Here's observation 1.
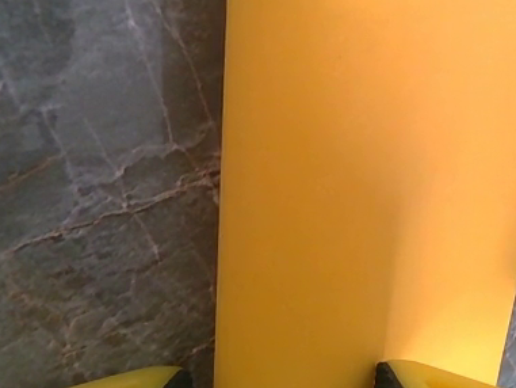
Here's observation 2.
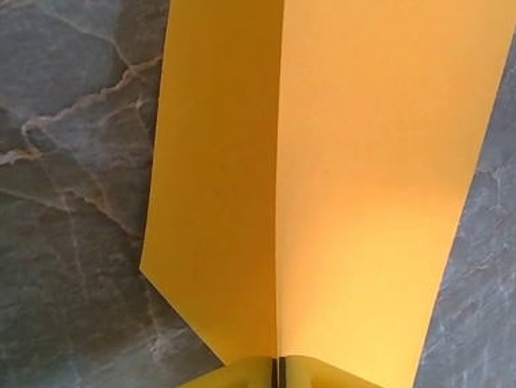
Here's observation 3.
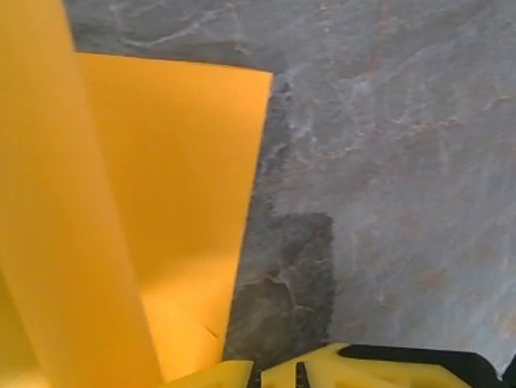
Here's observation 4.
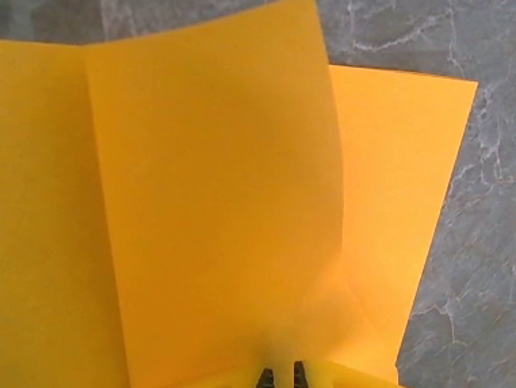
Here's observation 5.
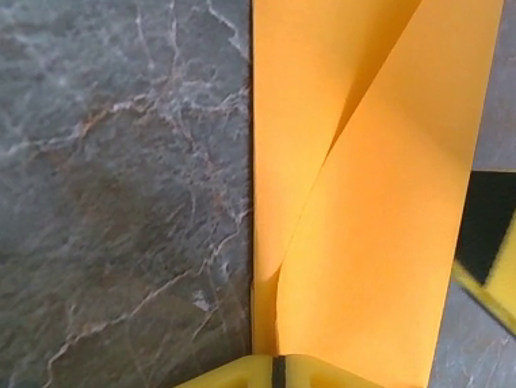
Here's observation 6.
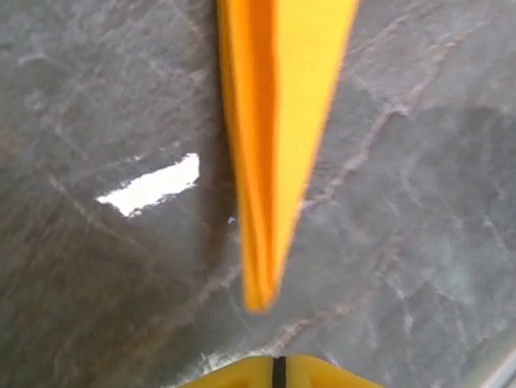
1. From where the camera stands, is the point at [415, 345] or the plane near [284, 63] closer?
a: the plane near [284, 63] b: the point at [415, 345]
a
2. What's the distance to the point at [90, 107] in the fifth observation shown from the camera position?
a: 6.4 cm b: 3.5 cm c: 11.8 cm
a
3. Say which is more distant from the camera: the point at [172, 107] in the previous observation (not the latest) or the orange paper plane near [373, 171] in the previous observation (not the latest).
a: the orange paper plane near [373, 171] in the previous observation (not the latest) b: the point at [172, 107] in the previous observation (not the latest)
a
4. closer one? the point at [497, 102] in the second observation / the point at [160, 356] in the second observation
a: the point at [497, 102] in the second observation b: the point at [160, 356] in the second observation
b
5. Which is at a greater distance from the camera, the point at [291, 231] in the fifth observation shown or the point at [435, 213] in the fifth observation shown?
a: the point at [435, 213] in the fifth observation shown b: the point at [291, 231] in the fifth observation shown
a
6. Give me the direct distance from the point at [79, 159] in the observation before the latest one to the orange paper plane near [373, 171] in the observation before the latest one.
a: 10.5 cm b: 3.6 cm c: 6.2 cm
c
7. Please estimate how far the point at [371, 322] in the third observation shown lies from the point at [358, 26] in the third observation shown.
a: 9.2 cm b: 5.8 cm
a
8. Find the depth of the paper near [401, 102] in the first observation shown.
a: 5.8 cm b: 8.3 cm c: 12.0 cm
b
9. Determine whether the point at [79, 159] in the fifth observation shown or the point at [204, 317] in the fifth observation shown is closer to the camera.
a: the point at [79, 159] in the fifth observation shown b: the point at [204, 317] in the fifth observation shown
a
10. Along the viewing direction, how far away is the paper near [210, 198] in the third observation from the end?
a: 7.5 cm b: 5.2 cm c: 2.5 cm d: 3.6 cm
a
